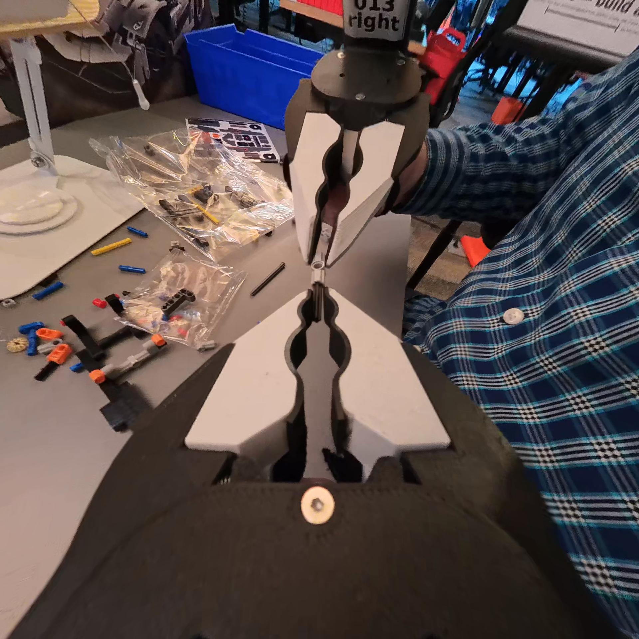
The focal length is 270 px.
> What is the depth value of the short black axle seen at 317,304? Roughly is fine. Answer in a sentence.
Looking through the camera, the short black axle seen at 317,304 is about 13 centimetres away.
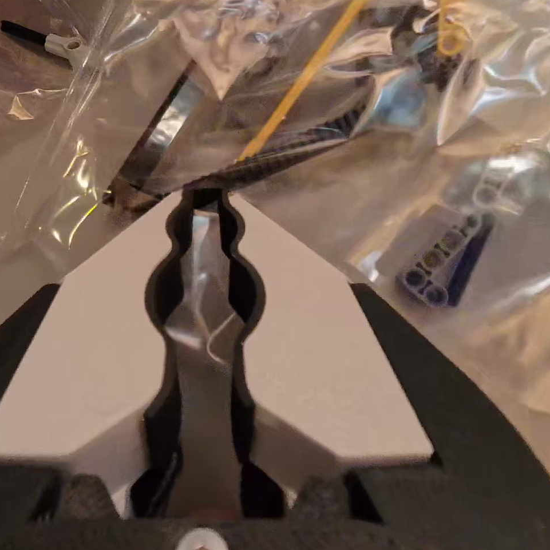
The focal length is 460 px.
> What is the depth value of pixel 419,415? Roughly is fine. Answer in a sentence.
Looking through the camera, pixel 419,415 is about 8 centimetres away.
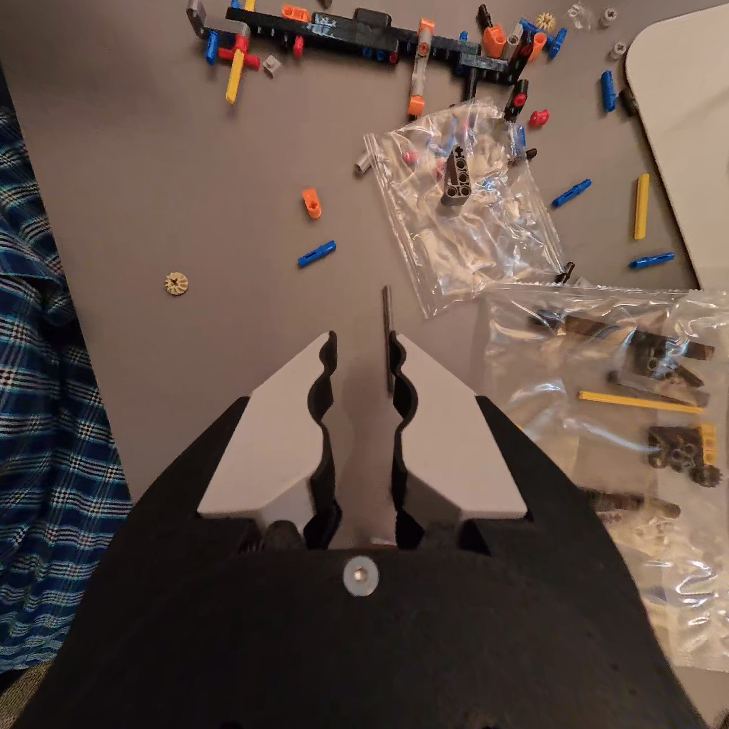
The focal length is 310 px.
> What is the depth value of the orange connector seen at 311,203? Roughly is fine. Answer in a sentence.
Looking through the camera, the orange connector seen at 311,203 is about 18 centimetres away.
